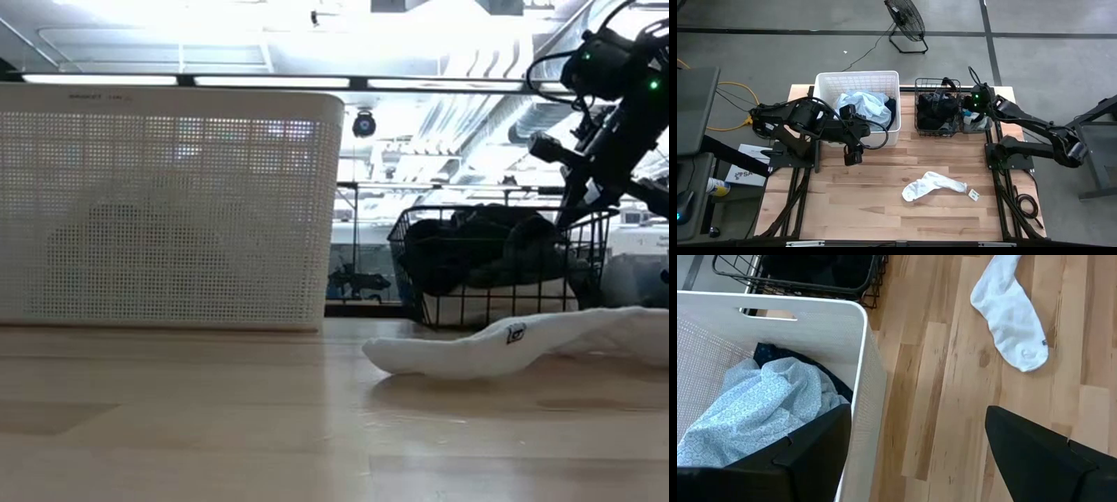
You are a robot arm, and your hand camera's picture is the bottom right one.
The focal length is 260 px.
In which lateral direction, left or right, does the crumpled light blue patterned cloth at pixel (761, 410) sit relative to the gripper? Left
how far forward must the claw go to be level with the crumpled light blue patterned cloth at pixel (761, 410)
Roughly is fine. About 15 cm
